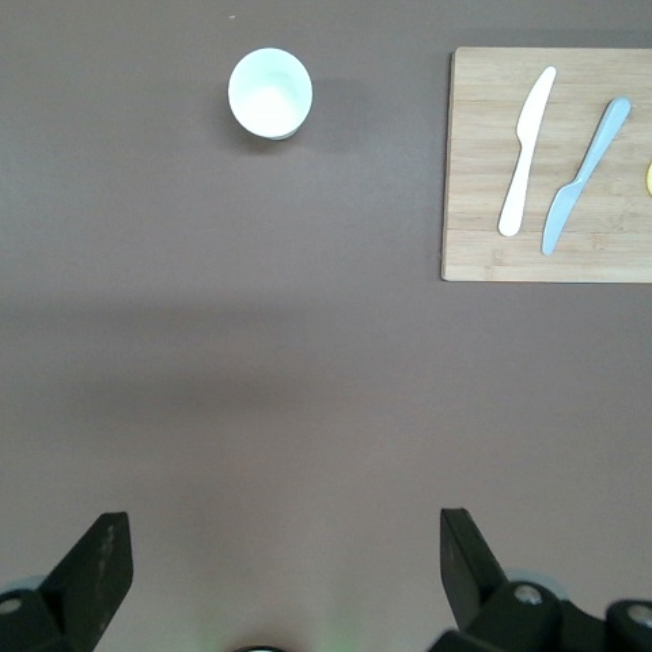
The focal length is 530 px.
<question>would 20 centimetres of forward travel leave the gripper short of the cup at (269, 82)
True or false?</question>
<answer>true</answer>
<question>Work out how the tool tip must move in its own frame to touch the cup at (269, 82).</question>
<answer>left by 0.03 metres / up by 0.25 metres / forward by 0.36 metres</answer>
